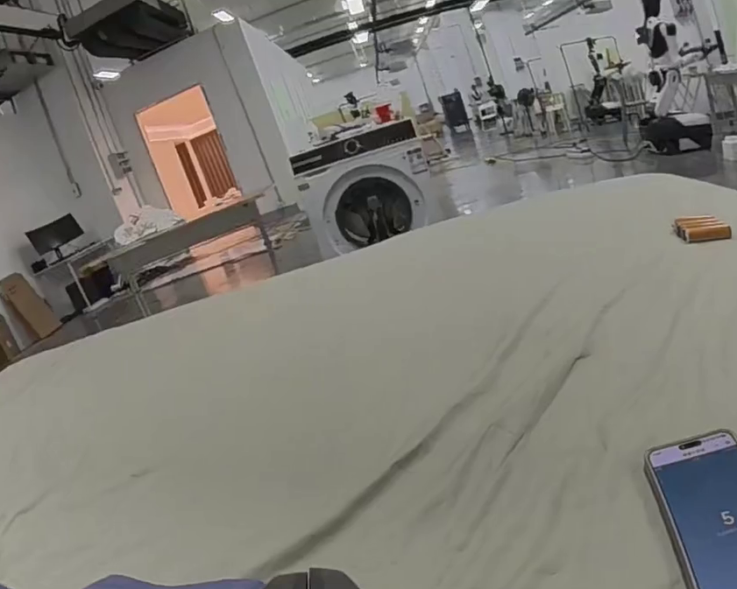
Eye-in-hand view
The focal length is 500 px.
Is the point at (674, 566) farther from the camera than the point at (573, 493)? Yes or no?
no
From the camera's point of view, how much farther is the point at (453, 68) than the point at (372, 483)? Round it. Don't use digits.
seven hundred sixty-one centimetres
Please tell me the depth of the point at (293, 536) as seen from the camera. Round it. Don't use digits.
thirty-five centimetres
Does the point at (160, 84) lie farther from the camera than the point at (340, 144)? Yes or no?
yes
